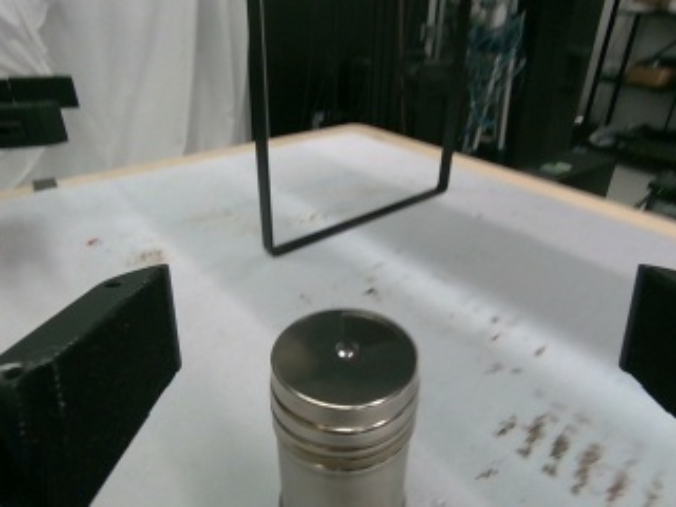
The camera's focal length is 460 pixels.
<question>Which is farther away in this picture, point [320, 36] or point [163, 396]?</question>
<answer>point [320, 36]</answer>
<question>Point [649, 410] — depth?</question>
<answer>about 20.6 centimetres</answer>
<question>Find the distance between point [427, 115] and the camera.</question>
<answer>about 196.2 centimetres</answer>
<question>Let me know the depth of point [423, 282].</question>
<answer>about 30.0 centimetres</answer>
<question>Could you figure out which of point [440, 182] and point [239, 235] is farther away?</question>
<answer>point [440, 182]</answer>
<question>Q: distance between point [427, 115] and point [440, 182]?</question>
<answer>about 164.0 centimetres</answer>
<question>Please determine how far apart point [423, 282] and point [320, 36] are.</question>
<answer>about 189.0 centimetres</answer>
